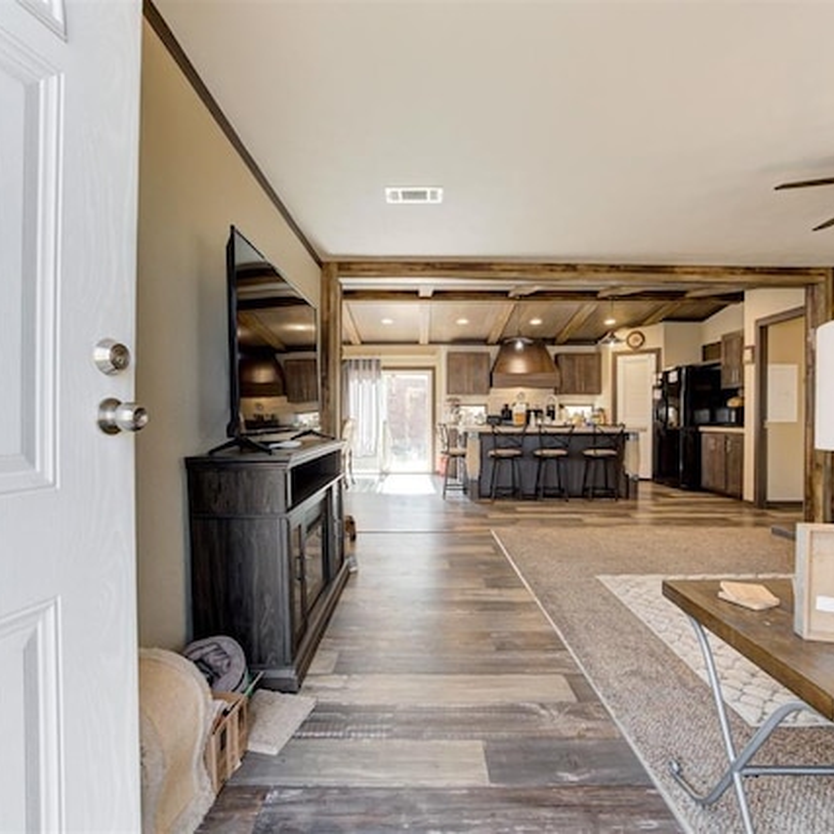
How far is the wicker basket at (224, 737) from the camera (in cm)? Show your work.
Edge pixels: (232, 693), (219, 792)
Real size ≈ 30.0 cm
Size in pixels = √((232 − 219)² + (792 − 693)²) = 100 px
Focal length ≈ 500 px
Distance = focal length × real size / size in pixels = 500 × 30.0 / 100 = 150.0 cm
